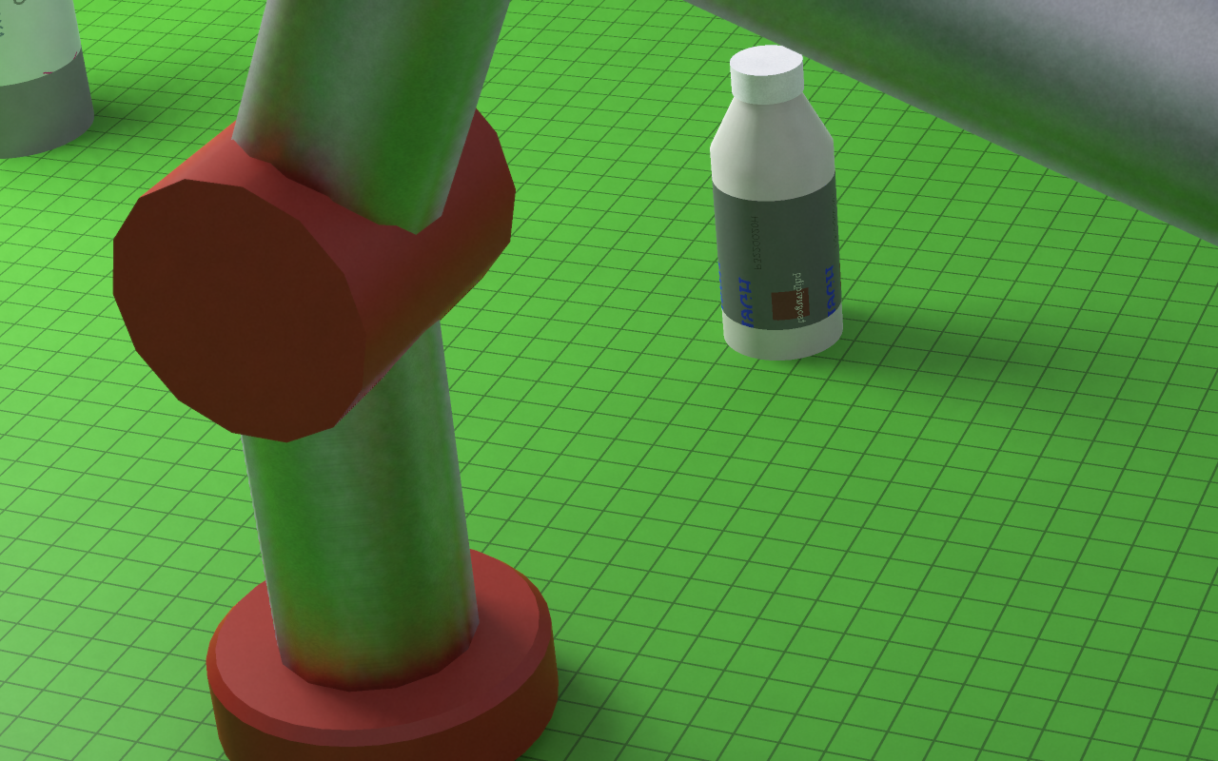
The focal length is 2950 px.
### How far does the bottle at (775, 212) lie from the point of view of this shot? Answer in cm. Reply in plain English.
122.1cm.

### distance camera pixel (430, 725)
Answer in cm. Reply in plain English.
Its depth is about 100.0cm.

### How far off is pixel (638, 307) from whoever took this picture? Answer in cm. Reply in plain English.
130.7cm.

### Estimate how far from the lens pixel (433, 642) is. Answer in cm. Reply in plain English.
101.6cm.

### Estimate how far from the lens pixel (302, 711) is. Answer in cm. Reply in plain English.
Somewhere near 101.0cm.

